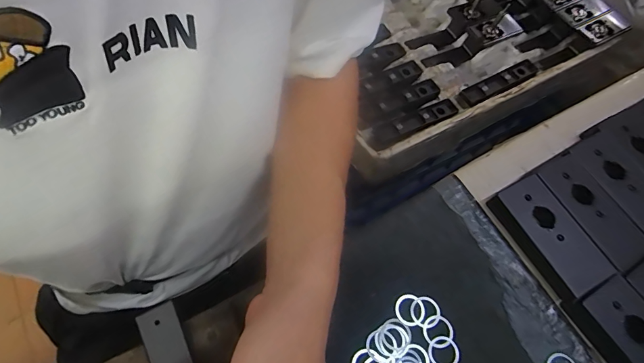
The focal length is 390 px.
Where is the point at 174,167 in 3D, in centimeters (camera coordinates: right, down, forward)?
(-10.7, -1.0, 28.0)

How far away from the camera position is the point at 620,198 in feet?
1.18

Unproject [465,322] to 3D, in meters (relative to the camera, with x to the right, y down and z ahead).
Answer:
(0.123, 0.120, 0.330)

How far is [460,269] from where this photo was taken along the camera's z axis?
34.8 centimetres

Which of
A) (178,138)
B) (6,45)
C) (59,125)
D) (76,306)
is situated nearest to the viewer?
(6,45)

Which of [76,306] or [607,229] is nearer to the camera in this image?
[607,229]

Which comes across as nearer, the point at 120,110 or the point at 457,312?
the point at 120,110

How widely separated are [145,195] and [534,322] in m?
0.34

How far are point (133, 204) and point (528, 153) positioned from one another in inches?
14.92

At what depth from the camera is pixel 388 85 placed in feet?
2.04

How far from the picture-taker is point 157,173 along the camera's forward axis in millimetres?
275

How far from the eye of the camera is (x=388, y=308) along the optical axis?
1.087 ft

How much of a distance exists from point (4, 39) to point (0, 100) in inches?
1.18

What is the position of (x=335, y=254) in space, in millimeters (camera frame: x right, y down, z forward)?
(9, 50, 263)

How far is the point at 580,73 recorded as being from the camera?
1052mm

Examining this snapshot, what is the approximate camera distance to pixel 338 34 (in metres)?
0.34

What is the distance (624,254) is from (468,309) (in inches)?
5.70

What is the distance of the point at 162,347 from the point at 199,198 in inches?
4.58

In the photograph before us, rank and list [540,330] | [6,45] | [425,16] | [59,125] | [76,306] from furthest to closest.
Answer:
[425,16] > [76,306] > [540,330] > [59,125] > [6,45]

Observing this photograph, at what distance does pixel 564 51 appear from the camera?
2.358 ft

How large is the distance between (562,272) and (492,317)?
0.07m

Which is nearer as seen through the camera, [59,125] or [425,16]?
[59,125]

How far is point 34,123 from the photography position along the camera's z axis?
0.19m
